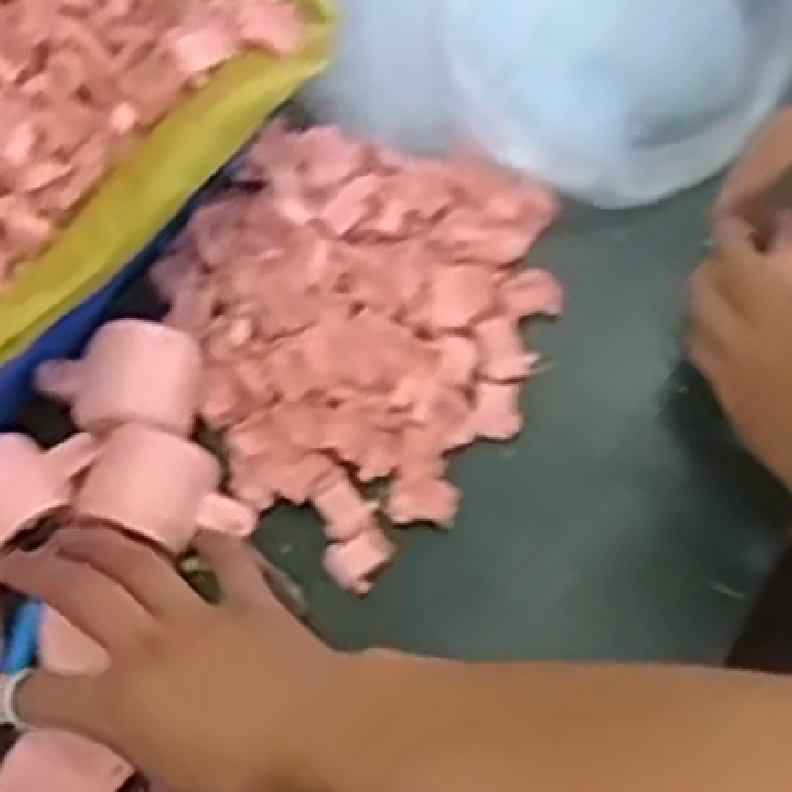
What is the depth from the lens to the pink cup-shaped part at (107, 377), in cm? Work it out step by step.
Edges: (35, 377), (202, 377)
Real size across the view ≈ 8.5 cm
Size in pixels = 202 − 35 = 167 px
Focal length ≈ 1340 px
Distance from the camera = focal length × real size ÷ size in pixels = 1340 × 8.5 ÷ 167 = 68.2 cm
